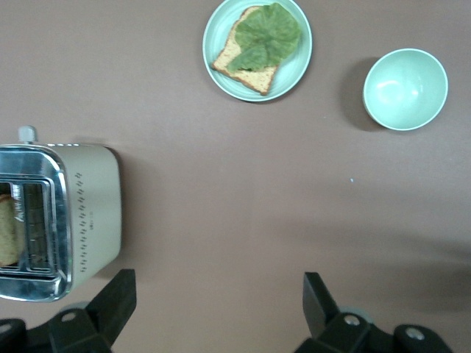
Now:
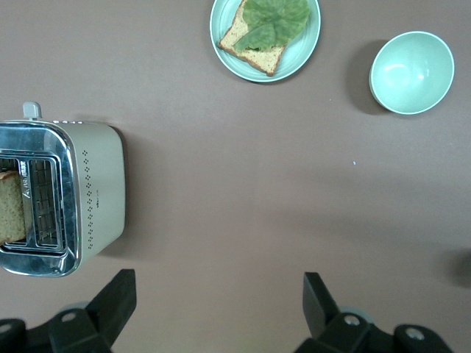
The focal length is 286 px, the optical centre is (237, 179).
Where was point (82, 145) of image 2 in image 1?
[75, 167]
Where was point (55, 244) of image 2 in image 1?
[47, 268]
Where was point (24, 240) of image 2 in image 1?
[16, 264]
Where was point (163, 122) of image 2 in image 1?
[159, 142]
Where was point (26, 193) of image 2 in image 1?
[20, 217]
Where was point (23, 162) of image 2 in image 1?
[16, 186]
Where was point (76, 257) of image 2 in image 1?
[68, 280]
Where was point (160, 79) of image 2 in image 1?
[155, 100]
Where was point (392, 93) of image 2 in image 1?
[387, 110]
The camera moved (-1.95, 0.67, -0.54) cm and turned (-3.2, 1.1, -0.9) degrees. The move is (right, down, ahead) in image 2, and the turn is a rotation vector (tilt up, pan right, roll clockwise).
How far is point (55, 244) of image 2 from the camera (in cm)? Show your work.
Match in image 1: (47, 268)
Lens distortion: small
Corrected for the turn = (47, 268) rotated by (3.2, -1.1, 0.9) degrees = (41, 249)
Disparity in x = 41 - 55 = -14 px
Pixels from centre = 41 - 237 = -196 px
Depth = (focal length · move right - pixels from centre · move ahead) / disparity = (286 · (-1.95) - (-196) · (-0.54)) / (-14) = (-557.7 - 105.84) / (-14) = -663.54 / (-14) = 47.4 cm
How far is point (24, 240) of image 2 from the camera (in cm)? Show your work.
Match in image 1: (16, 264)
Lens distortion: small
Corrected for the turn = (16, 264) rotated by (3.2, -1.1, 0.9) degrees = (9, 245)
Disparity in x = 9 - 24 = -15 px
Pixels from centre = 9 - 237 = -228 px
Depth = (focal length · move right - pixels from centre · move ahead) / disparity = (286 · (-1.95) - (-228) · (-0.54)) / (-15) = (-557.7 - 123.12) / (-15) = -680.82 / (-15) = 45.4 cm
